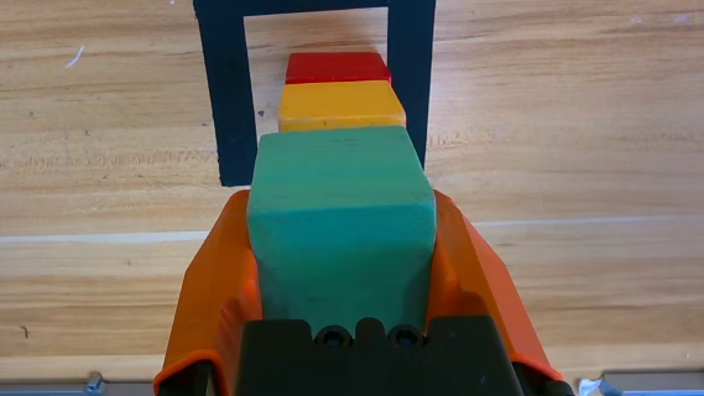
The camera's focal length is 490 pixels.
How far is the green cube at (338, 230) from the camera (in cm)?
11.5
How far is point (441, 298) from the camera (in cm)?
11.4
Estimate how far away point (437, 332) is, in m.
0.083
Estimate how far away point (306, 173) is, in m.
0.123
